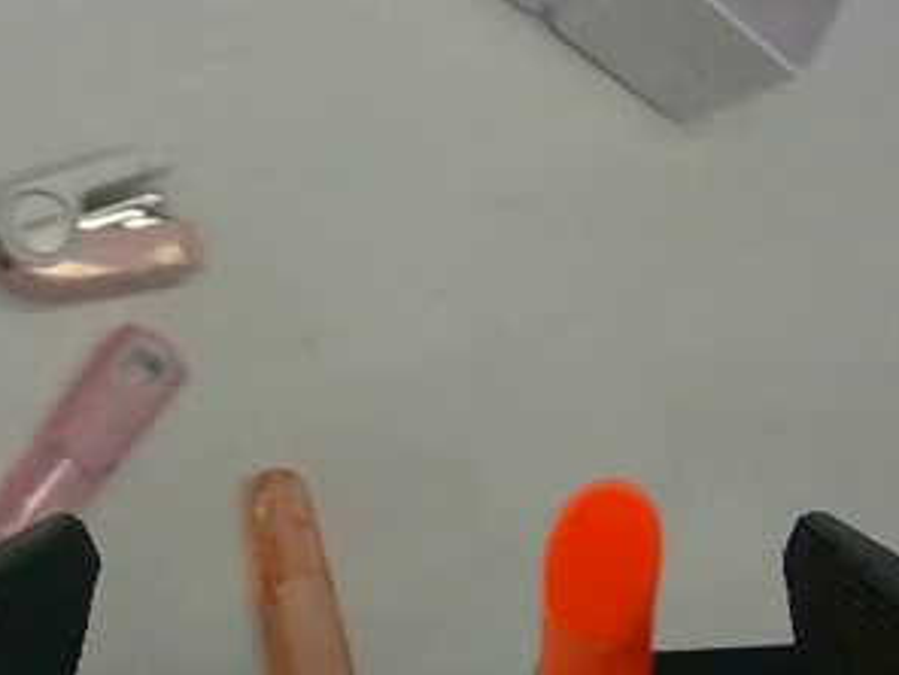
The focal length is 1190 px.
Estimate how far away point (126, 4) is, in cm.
41.0
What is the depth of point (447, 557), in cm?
44.5
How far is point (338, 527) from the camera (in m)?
0.421
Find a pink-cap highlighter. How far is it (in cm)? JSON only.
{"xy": [138, 372], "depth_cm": 37.6}
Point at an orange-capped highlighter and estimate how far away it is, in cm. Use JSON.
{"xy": [608, 539], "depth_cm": 15.8}
